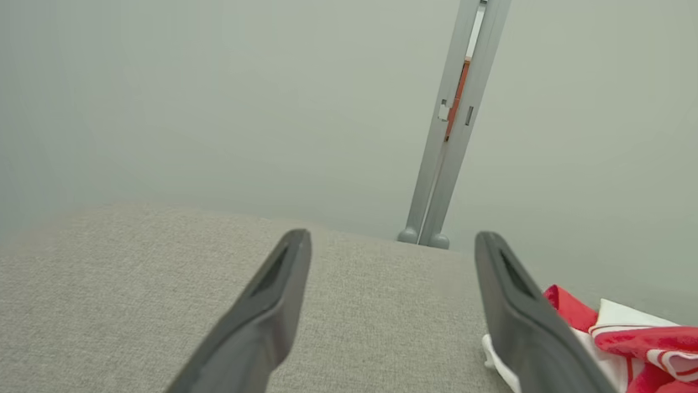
The surface at <44, 138> to the surface at <44, 334>, how far? (Unit: centimetres) -> 65.1
Camera distance of the surface at <44, 334>? (Unit: centimetres) -> 28.3
Guess how far the surface at <427, 276> is from the lens. (Unit: centimetres) -> 41.8
Compute the depth of the surface at <661, 45> in camera coordinates. (Unit: centimetres) -> 68.0
